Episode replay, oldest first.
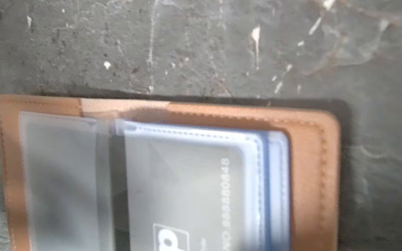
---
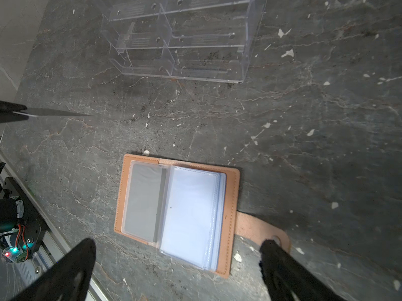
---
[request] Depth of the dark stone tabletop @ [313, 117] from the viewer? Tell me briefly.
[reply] The dark stone tabletop @ [313, 117] sits about 6.9 in away.
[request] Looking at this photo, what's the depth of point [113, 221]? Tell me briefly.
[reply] The depth is 9.3 in.
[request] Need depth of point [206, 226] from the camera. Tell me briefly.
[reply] 7.3 in.
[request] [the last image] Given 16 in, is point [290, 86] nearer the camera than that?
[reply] Yes
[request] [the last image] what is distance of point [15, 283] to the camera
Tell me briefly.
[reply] About 11.5 in.
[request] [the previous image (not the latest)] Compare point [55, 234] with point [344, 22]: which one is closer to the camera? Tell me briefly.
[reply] Going with point [344, 22].
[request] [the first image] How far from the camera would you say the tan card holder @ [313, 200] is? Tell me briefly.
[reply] I'd say 3.6 in.
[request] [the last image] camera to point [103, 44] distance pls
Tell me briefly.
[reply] 11.5 in, roughly.
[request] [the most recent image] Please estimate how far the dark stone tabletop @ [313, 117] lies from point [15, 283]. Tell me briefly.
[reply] 22.3 in or so.
